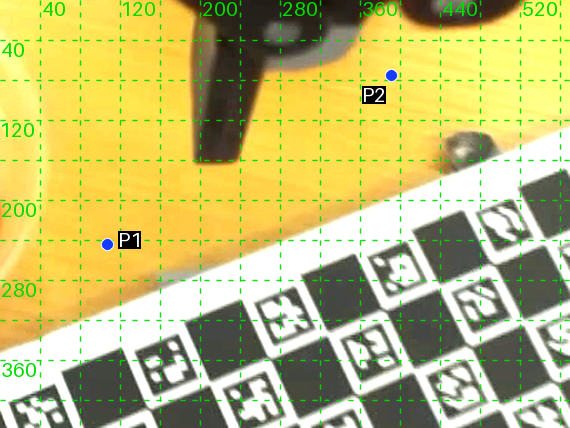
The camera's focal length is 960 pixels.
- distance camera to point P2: 36.0 centimeters
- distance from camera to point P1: 31.1 centimeters
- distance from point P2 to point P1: 12.3 centimeters
